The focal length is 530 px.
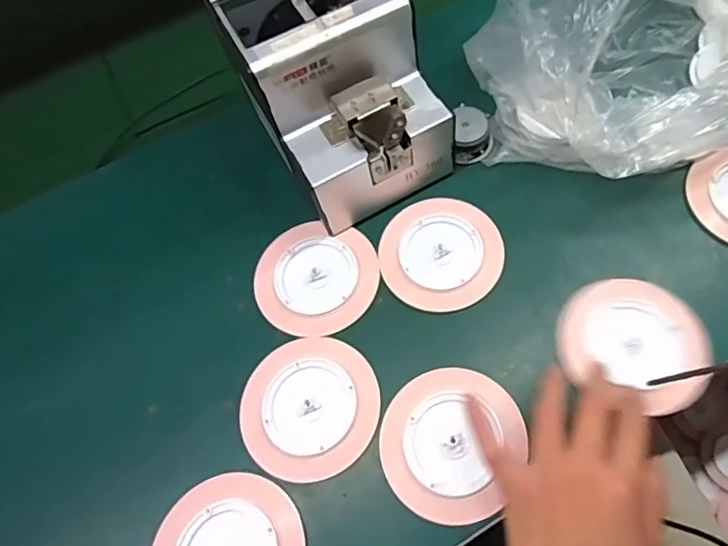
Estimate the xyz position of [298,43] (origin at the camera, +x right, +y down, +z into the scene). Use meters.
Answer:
(-0.044, -0.157, 0.362)

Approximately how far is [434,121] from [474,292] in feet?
0.45

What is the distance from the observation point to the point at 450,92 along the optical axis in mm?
555

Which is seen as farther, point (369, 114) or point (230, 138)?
point (230, 138)

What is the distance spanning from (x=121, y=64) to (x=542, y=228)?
50.3 centimetres

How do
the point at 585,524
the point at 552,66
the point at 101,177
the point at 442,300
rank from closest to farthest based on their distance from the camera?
the point at 585,524 → the point at 552,66 → the point at 442,300 → the point at 101,177

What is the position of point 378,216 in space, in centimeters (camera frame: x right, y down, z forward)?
(1.3, -5.0, 46.0)

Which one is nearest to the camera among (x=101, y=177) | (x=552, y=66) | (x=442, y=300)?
(x=552, y=66)

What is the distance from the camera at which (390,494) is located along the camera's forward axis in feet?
1.23

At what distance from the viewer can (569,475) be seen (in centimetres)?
31.5

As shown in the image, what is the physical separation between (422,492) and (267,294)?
0.19m

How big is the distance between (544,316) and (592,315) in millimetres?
37

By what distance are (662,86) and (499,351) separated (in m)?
0.31

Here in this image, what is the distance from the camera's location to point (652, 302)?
392mm

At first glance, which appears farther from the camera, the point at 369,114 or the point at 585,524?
the point at 369,114

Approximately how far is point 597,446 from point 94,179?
1.601ft

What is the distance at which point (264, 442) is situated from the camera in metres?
0.40

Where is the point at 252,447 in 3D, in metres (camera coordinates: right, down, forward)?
(-0.079, 0.125, 0.400)

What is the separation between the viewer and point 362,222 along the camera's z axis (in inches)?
18.18

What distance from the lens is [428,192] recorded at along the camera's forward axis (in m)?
0.46

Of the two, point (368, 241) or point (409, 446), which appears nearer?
point (409, 446)

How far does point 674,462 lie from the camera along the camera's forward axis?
0.53 metres

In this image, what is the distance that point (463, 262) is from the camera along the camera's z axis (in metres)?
0.43
